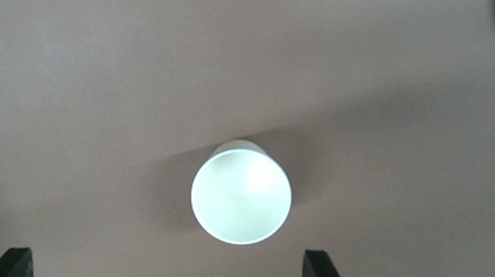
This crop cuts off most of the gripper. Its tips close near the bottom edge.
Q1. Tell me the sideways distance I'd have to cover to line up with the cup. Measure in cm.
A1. right: 4.1

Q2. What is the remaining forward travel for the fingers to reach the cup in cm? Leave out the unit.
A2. 19.6

